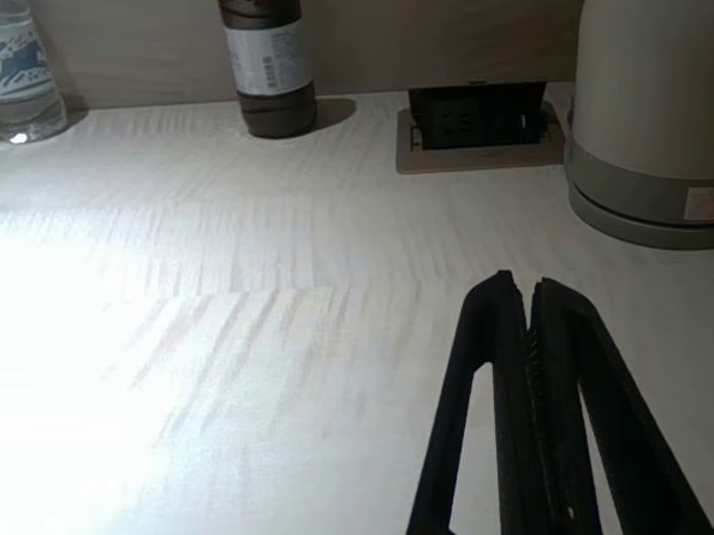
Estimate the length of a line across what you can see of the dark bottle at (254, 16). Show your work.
Real size ≈ 6.1 cm
Endpoints: (223, 23), (300, 8)
Size in the image = √((300 − 223)² + (23 − 8)²) = 78 px
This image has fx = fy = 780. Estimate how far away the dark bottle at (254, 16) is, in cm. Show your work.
Distance = focal length × real size / size in the image = 780 × 6.1 / 78 = 61.0 cm
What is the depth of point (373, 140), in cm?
65.2
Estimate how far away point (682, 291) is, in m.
0.467
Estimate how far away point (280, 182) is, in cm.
59.6
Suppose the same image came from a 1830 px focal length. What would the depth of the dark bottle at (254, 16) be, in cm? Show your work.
Distance = focal length × real size / size in the image = 1830 × 6.1 / 78 = 143.1 cm
